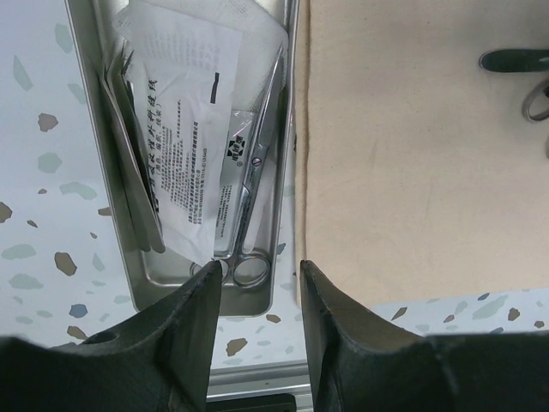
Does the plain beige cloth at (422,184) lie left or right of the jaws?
Right.
